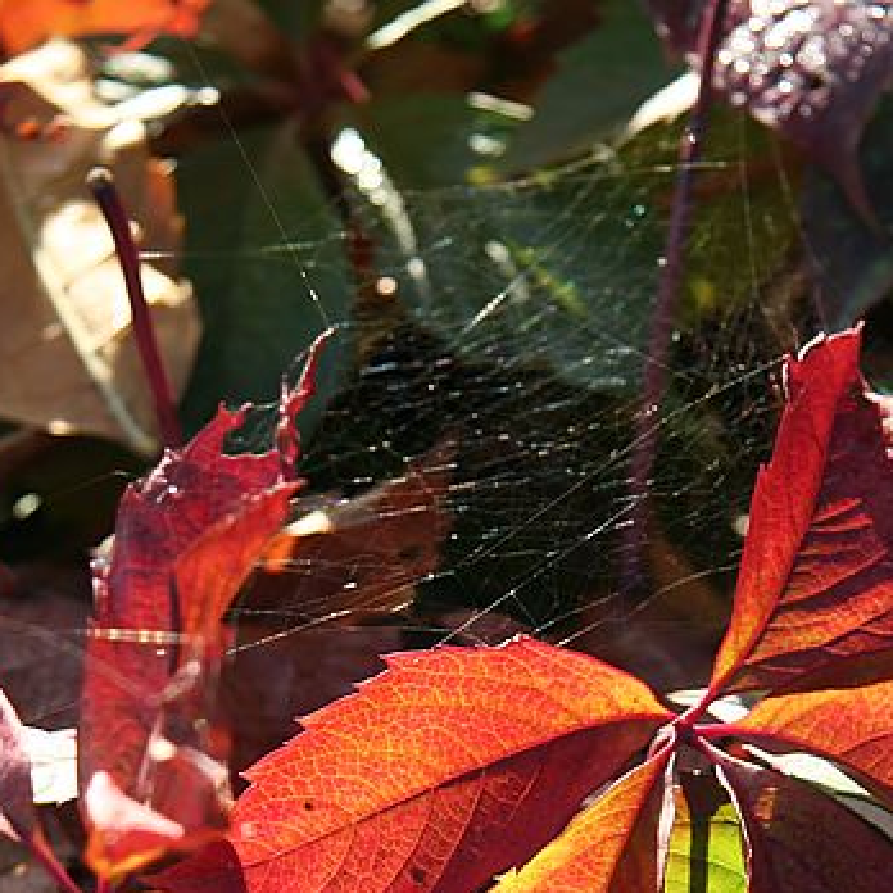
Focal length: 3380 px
(1) Okay, and how long is the red leaf seen at column 175, row 627?
1: 12.6 cm
2: 6.6 cm
Solution: 2
(2) What's the depth of the red leaf seen at column 175, row 627 in this frame?
1: 82.0 cm
2: 163.2 cm
3: 41.2 cm
Solution: 3
